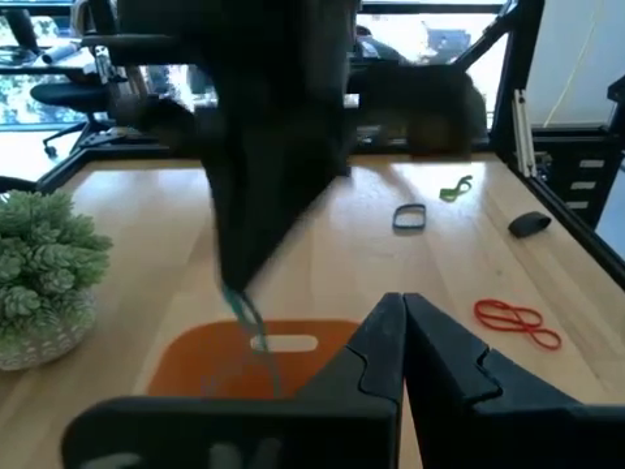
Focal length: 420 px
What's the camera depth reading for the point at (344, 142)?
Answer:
189 millimeters
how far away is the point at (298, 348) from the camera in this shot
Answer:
295 millimeters
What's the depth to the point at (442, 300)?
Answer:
412 millimeters
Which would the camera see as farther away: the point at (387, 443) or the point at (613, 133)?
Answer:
the point at (613, 133)
